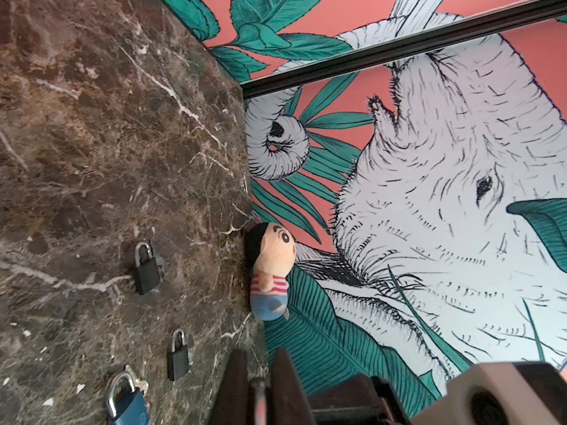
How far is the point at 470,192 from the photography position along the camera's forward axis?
695 millimetres

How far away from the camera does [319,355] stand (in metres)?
0.758

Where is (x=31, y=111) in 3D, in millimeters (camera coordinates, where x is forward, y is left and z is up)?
(245, 209, 78)

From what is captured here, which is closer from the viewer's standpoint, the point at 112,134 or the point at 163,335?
the point at 112,134

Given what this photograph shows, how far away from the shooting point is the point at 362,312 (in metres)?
0.739

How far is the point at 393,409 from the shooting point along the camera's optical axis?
0.221 metres

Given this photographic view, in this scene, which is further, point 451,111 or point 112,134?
point 451,111

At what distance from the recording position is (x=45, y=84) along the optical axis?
0.259 m

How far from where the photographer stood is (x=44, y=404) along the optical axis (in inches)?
9.57

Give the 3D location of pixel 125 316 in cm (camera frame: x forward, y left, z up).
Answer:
(33.0, 16.4, -9.9)

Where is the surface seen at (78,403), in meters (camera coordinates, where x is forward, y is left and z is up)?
(0.271, 0.173, -0.148)

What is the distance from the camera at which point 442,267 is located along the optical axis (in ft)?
2.302

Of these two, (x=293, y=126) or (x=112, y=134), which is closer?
(x=112, y=134)

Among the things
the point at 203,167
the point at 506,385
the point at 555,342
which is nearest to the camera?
the point at 506,385

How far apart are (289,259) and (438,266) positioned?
0.311m

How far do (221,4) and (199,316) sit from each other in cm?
48.7

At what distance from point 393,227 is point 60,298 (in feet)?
2.075

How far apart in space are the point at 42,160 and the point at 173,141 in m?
0.206

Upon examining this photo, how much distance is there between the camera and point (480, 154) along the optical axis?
0.693m

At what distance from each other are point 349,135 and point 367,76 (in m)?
0.138

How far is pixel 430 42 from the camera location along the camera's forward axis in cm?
71.2

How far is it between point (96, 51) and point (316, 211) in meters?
0.558

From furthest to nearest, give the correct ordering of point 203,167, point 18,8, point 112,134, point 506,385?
point 203,167
point 112,134
point 18,8
point 506,385
